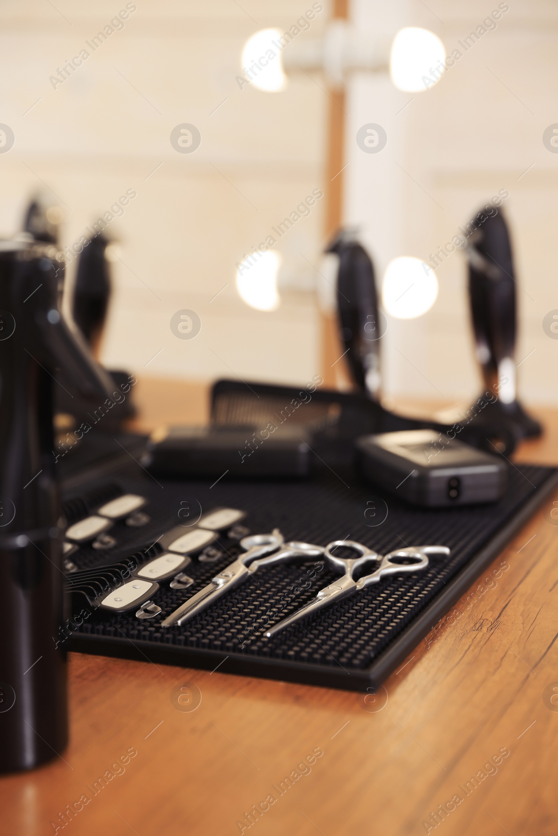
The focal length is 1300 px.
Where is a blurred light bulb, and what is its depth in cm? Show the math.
Pixel: (416, 59)
Opposite edges: (412, 92), (420, 28)
Apparent span = √((420 - 412)² + (92 - 28)²) = 64 px
True span ≈ 6.5 cm
Distance from the camera = focal length · true span / apparent span = 1300 · 6.5 / 64 = 132.0 cm
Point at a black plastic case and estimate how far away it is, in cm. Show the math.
Pixel: (227, 451)
Opposite edges: (147, 451), (309, 451)
Apparent span = 309 - 147 = 162 px
True span ≈ 12.9 cm
Distance from the camera = focal length · true span / apparent span = 1300 · 12.9 / 162 = 103.5 cm
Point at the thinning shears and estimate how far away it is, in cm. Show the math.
Pixel: (352, 567)
Opposite edges: (265, 634), (446, 547)
Apparent span = √((446 - 265)² + (634 - 547)²) = 201 px
True span ≈ 12.7 cm
Distance from the camera = focal length · true span / apparent span = 1300 · 12.7 / 201 = 82.1 cm
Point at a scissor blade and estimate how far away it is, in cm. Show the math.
Pixel: (208, 594)
Opposite edges: (161, 626), (244, 566)
Apparent span = √((244 - 161)² + (626 - 566)²) = 102 px
True span ≈ 6.2 cm
Distance from the camera = focal length · true span / apparent span = 1300 · 6.2 / 102 = 79.0 cm
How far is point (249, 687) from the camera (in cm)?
73.5
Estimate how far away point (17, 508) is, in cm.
65.5
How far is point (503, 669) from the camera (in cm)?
75.0
